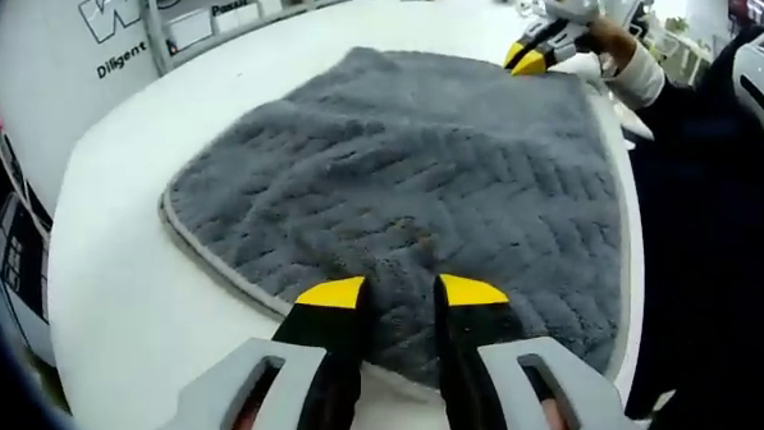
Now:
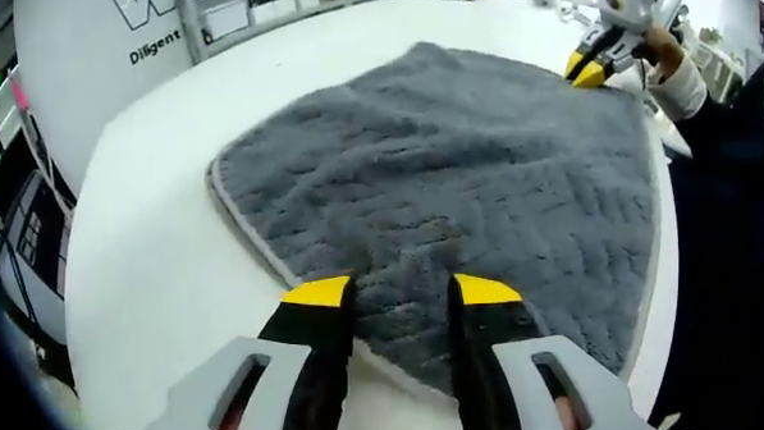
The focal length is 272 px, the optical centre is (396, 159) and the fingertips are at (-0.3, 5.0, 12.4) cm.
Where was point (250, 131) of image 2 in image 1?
[196, 157]
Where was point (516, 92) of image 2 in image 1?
[456, 87]
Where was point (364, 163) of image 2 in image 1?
[316, 173]
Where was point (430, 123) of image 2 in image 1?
[375, 122]
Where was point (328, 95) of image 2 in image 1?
[269, 109]
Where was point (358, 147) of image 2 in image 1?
[308, 158]
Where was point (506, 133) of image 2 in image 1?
[453, 127]
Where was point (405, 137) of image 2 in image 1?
[351, 140]
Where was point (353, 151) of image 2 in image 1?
[303, 163]
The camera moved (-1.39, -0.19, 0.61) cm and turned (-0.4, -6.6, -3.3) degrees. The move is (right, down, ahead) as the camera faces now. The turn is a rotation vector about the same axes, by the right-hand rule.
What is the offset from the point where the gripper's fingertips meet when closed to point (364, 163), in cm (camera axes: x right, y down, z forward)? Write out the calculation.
Match in image 1: (316, 173)
Lens distortion: too large to triangulate
Depth by eye: about 18.1 cm
Right of the camera = (x - centre x) * depth / focal length = (364 - 396) * 18.1 / 272 = -2.1 cm
Down from the camera = (y - centre y) * depth / focal length = (163 - 159) * 18.1 / 272 = 0.3 cm
From the fingertips = (right, down, depth) - fingertips = (-2.1, 0.3, 18.1) - (-0.3, 5.0, 12.4) = (-1.8, -4.7, 5.7) cm
Is that point where the fingertips would close? no
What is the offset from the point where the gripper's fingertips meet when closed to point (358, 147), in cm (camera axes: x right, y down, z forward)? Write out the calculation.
Match in image 1: (308, 158)
Lens distortion: too large to triangulate
Depth by eye: about 19.9 cm
Right of the camera = (x - centre x) * depth / focal length = (358 - 396) * 19.9 / 272 = -2.8 cm
Down from the camera = (y - centre y) * depth / focal length = (147 - 159) * 19.9 / 272 = -0.9 cm
From the fingertips = (right, down, depth) - fingertips = (-2.8, -0.9, 19.9) - (-0.3, 5.0, 12.4) = (-2.5, -5.9, 7.5) cm
Is that point where the fingertips would close? no
